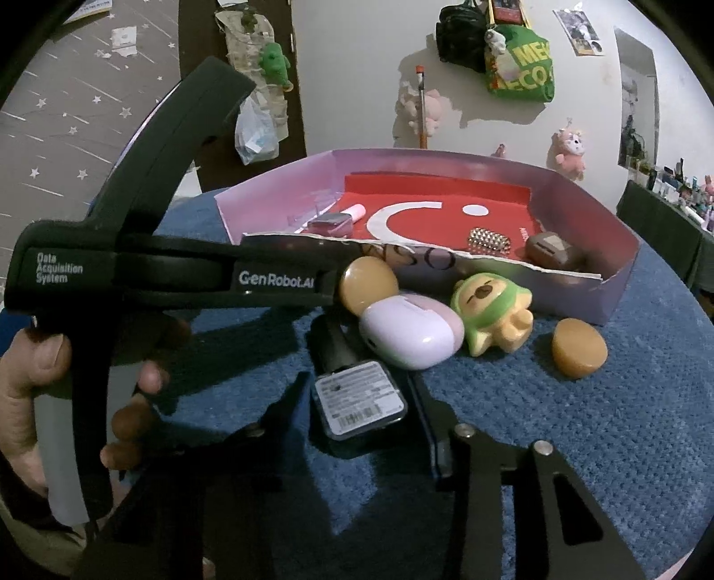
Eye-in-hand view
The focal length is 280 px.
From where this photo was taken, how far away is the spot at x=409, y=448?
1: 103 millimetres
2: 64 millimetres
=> 1
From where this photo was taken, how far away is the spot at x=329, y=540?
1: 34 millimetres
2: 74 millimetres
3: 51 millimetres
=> 2
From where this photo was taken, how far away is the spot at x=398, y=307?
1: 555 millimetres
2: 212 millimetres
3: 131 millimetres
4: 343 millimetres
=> 3
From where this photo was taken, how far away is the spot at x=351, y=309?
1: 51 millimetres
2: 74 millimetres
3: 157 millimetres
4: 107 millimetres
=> 3
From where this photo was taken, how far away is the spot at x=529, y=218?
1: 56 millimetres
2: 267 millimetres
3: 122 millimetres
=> 2
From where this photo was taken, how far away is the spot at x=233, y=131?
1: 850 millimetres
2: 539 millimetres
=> 1
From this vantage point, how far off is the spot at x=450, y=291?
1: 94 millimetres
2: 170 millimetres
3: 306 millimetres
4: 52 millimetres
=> 2
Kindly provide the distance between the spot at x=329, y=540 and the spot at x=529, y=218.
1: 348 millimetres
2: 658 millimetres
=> 1
